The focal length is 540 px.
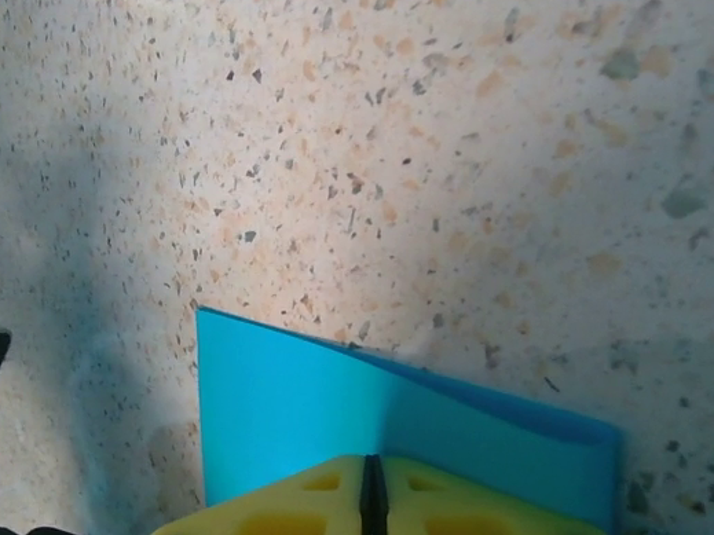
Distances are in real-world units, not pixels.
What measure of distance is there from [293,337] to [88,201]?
9.3cm

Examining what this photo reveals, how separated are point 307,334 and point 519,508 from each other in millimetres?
50

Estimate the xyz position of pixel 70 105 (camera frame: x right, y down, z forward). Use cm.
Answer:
(-8.4, -4.8, 16.0)

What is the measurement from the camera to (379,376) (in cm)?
9.1

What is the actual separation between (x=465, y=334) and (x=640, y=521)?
33 mm

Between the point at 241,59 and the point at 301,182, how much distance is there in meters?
0.029

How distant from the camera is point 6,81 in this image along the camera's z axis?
7.55 inches

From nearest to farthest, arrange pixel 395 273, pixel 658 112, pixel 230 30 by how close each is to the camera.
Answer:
pixel 658 112
pixel 395 273
pixel 230 30

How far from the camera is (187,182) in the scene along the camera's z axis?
124mm

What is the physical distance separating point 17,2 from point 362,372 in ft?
0.566

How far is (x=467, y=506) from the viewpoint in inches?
2.72

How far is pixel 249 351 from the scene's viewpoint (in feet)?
0.378

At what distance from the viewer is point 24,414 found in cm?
22.7

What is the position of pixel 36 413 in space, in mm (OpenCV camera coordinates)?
(-129, 59, 216)

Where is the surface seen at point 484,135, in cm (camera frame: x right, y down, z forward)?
(1.8, -1.8, 7.4)

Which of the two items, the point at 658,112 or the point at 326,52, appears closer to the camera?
the point at 658,112

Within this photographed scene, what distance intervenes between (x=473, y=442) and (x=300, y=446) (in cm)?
4.1

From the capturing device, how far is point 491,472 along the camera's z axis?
7.8 centimetres

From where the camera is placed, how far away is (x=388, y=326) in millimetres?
90

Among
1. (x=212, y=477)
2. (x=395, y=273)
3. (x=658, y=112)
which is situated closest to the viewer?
(x=658, y=112)

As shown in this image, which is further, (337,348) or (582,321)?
(337,348)

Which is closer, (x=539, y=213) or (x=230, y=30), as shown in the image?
(x=539, y=213)

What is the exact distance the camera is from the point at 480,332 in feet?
0.257
